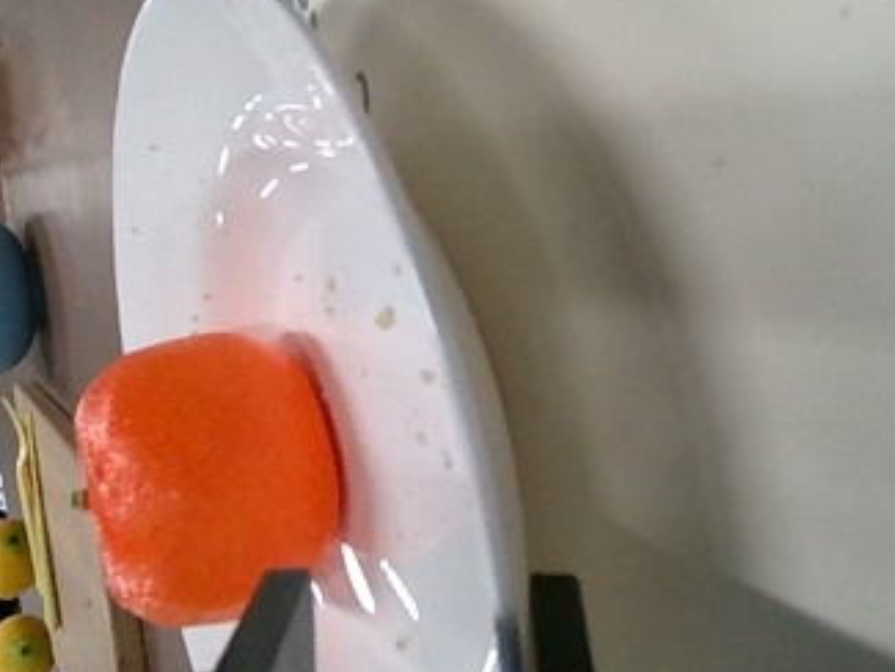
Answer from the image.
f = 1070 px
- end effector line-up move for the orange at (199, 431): left 5.5cm; up 0.9cm
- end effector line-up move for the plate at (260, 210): left 4.7cm; up 5.7cm
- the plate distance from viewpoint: 27.2cm
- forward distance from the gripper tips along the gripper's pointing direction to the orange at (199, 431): 8.2cm
